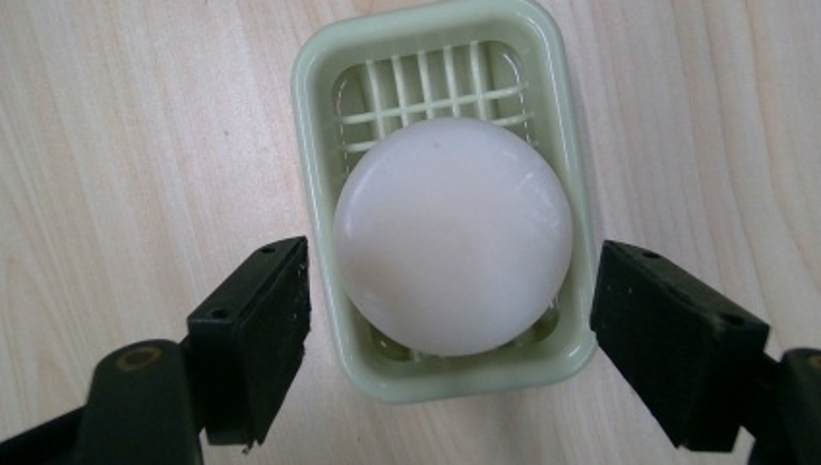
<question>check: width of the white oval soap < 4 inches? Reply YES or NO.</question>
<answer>YES.</answer>
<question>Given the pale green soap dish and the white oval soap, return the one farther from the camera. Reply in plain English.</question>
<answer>The pale green soap dish is further away.</answer>
